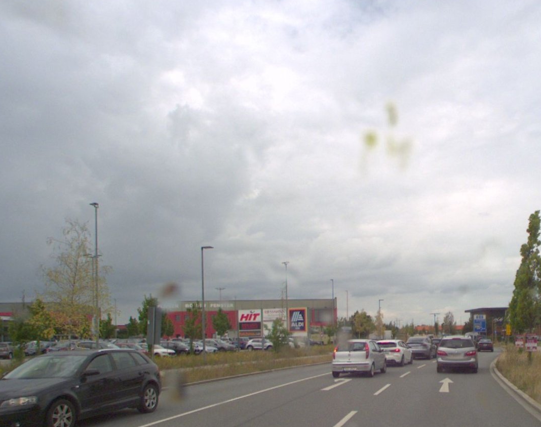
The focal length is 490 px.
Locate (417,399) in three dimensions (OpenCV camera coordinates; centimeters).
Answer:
(350, 436, 1096)

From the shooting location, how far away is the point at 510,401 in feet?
32.7

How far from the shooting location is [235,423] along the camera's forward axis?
851 centimetres

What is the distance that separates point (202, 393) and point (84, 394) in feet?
18.8

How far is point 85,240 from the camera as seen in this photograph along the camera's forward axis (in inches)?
1007

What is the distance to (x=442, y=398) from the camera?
10823mm

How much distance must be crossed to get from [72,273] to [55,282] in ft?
2.60

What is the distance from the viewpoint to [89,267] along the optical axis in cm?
2503

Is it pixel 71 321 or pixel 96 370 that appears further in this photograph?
pixel 71 321

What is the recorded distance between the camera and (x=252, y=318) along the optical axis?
50336mm

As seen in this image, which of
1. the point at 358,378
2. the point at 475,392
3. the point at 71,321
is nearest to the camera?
the point at 475,392

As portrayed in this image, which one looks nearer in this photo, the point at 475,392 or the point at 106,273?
the point at 475,392

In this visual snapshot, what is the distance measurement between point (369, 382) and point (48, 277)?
15.0m

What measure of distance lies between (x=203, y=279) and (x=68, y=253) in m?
8.37

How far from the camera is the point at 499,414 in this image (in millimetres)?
8307

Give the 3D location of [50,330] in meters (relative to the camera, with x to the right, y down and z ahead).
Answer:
(-9.57, 5.31, 23.94)

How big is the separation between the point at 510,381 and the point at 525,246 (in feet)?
31.4

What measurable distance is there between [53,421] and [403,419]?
5950mm

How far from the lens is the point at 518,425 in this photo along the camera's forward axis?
7.11m

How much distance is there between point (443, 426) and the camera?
7288mm

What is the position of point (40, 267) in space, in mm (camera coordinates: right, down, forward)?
(-9755, 2608, 24229)

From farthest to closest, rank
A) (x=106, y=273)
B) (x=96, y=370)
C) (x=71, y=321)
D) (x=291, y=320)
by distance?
(x=291, y=320), (x=106, y=273), (x=71, y=321), (x=96, y=370)

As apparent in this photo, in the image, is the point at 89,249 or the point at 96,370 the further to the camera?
the point at 89,249
